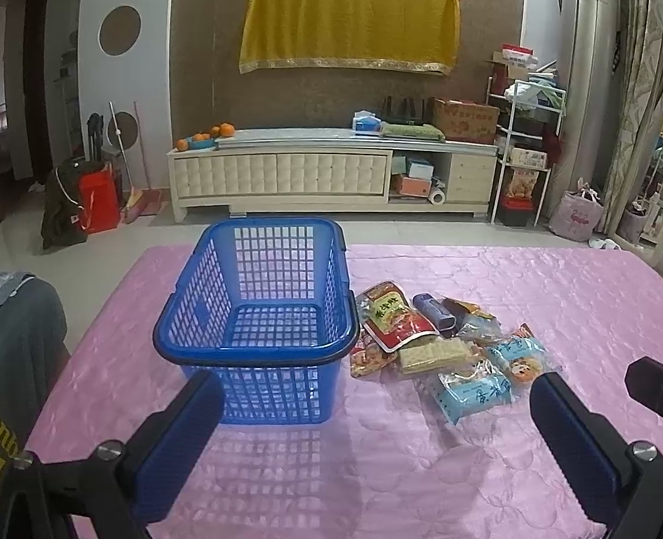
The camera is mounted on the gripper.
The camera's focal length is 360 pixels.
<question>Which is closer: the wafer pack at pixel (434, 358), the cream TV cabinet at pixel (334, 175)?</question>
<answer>wafer pack</answer>
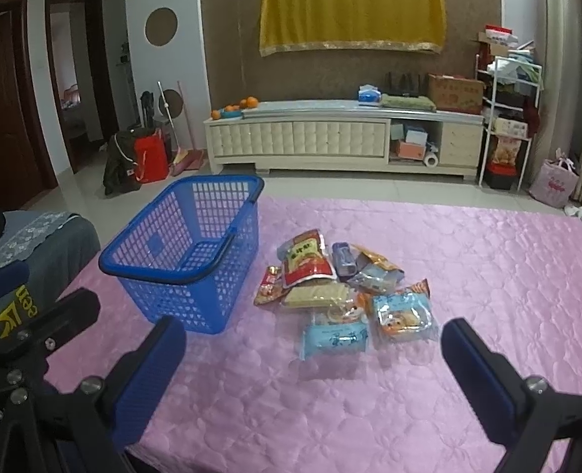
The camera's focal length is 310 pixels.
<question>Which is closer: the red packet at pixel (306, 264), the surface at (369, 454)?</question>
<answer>surface at (369, 454)</answer>
